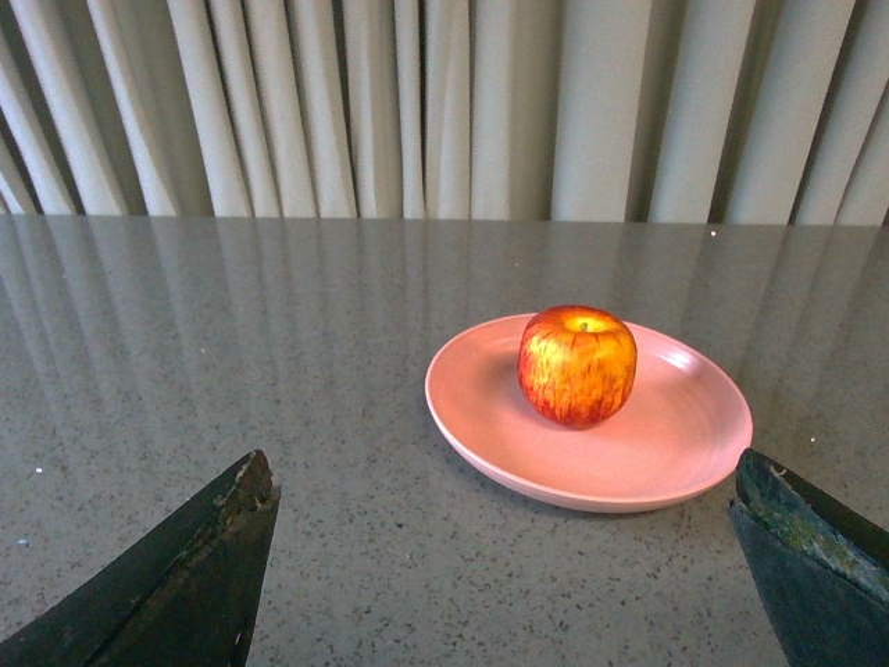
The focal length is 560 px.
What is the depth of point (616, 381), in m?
0.314
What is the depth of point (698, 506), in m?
0.292
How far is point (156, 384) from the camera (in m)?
0.388
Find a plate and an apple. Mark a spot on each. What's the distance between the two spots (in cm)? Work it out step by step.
Plate: pixel (677, 438), depth ≈ 33.2 cm
Apple: pixel (578, 350), depth ≈ 31.0 cm
Offset across the image ≈ 8.4 cm
Depth offset = 33.2 − 31.0 = 2.2 cm
Distance = √(offset across the image² + depth offset²) = √(8.4² + 2.2²) = 8.7 cm
